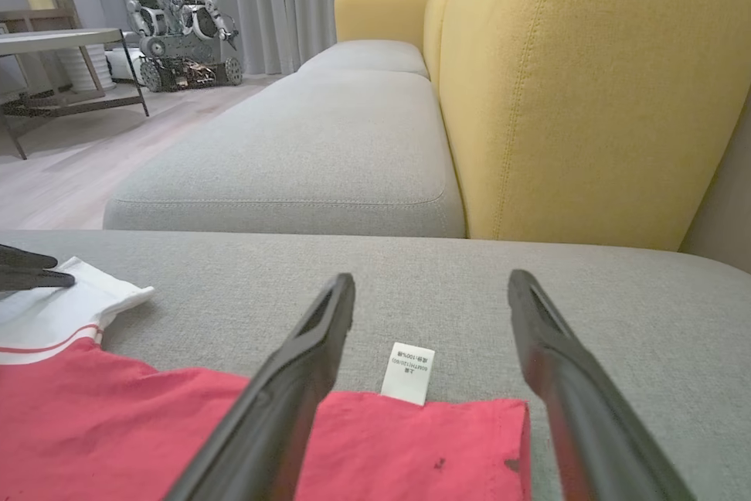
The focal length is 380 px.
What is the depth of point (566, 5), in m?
0.392
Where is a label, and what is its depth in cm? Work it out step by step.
Position in the image: (408, 372)
Edges: (401, 400), (415, 346)
Size in pixels = sqrt((415 - 401)^2 + (400 - 346)^2) = 56 px
Actual size ≈ 3.2 cm
Depth = focal length * actual size / size in pixels = 380 * 3.2 / 56 = 21.7 cm
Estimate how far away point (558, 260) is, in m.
0.383
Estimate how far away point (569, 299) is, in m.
0.320
